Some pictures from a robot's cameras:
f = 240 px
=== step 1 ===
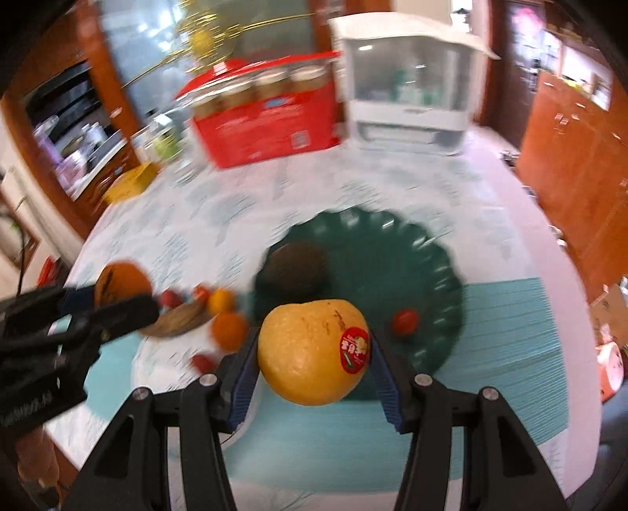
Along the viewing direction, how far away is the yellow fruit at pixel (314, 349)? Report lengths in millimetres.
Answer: About 88 millimetres.
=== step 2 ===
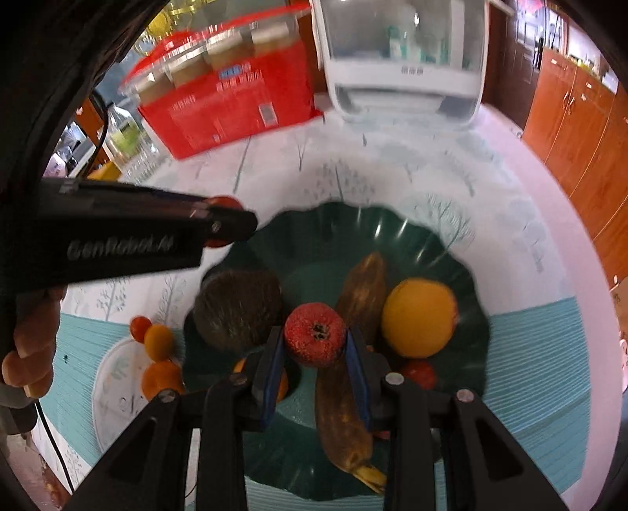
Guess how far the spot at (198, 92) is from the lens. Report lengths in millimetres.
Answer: About 256 millimetres.
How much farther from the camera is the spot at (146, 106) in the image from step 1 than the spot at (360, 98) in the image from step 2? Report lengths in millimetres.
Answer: 173 millimetres.
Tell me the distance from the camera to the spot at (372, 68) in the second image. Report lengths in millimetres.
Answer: About 233 millimetres.
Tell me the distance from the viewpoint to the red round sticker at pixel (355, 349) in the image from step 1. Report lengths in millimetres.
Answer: About 92 millimetres.
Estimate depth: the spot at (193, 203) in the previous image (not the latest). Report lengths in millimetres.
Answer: About 435 millimetres.
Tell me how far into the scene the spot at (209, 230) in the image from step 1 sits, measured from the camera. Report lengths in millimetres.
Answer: About 378 millimetres.
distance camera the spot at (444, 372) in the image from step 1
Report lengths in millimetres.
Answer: About 209 millimetres.
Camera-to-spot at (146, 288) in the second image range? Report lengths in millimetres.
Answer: About 242 millimetres.
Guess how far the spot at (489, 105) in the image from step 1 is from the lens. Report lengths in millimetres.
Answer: About 1750 millimetres.
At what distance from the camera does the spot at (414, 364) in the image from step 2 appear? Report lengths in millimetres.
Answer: About 142 millimetres.
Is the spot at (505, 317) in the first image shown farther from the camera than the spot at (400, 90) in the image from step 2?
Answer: No.
